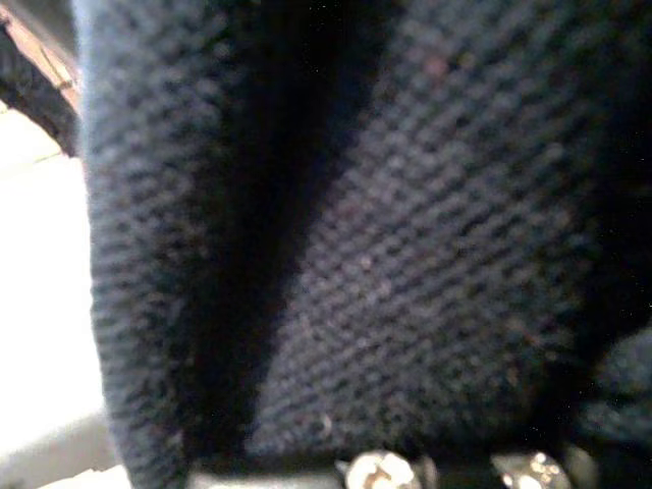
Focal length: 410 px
[request] For this image, determine the depth of the spot at (x=417, y=154).
[A] 11.9 centimeters
[B] 5.4 centimeters
[reply] [B]
[request] Depth of the spot at (x=581, y=91) from the viewer?
[A] 18.2 centimeters
[B] 4.8 centimeters
[C] 9.4 centimeters
[D] 2.5 centimeters
[reply] [B]
[request] How far is the spot at (x=187, y=23) from where the picture was taken?
[A] 17.7 centimeters
[B] 4.9 centimeters
[C] 33.5 centimeters
[D] 9.3 centimeters
[reply] [B]
[request] How far into the scene is the spot at (x=272, y=26), counting from the camera?
[A] 3.3 centimeters
[B] 5.2 centimeters
[reply] [B]
[request] How far from the camera would you say the spot at (x=479, y=103) is?
[A] 5.1 centimeters
[B] 2.7 centimeters
[C] 17.8 centimeters
[D] 9.5 centimeters
[reply] [A]
[request] Let me know the depth of the spot at (x=393, y=472).
[A] 6.1 centimeters
[B] 0.9 centimeters
[C] 1.6 centimeters
[D] 3.1 centimeters
[reply] [A]
[request] If you stretched a string from the spot at (x=581, y=91) straight to the spot at (x=417, y=154), how long would it be?
[A] 9.2 centimeters
[B] 2.0 centimeters
[C] 19.8 centimeters
[D] 4.3 centimeters
[reply] [B]
